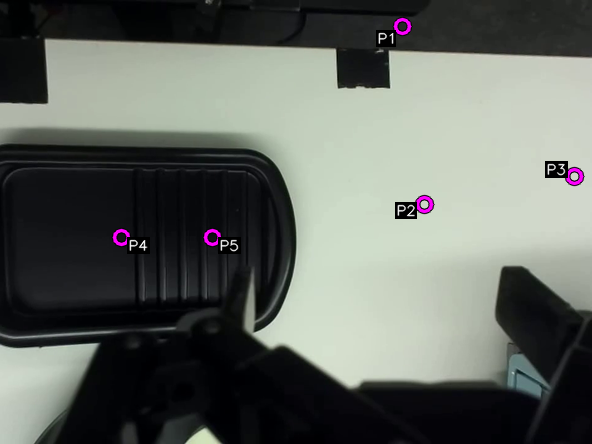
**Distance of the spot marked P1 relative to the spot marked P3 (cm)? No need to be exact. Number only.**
68

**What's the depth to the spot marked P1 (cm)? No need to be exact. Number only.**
102

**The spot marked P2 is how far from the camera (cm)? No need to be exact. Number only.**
43

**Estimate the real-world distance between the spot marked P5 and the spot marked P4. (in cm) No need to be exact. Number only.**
8

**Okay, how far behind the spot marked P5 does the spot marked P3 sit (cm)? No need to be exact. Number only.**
7

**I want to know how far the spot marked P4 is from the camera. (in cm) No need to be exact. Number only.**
38

